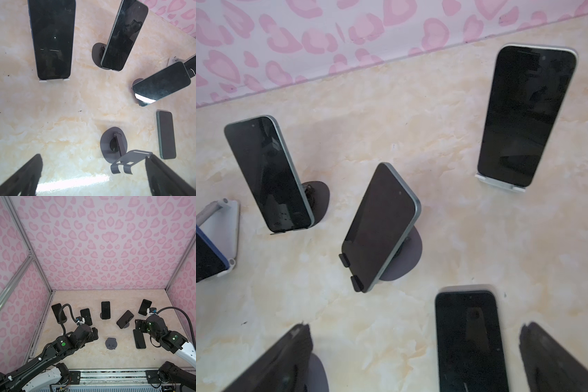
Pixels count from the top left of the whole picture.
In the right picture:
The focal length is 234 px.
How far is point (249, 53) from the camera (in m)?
0.519
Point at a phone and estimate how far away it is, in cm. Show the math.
Position in the image: (472, 348)
Endpoints: (437, 353), (503, 350)
Size in pixels = sqrt((503 - 437)^2 + (353 - 350)^2) = 66 px
Actual size: about 6.9 cm
Depth = focal length * actual size / size in pixels = 234 * 6.9 / 66 = 24.5 cm
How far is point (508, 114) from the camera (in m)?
0.254
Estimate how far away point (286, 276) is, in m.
0.346
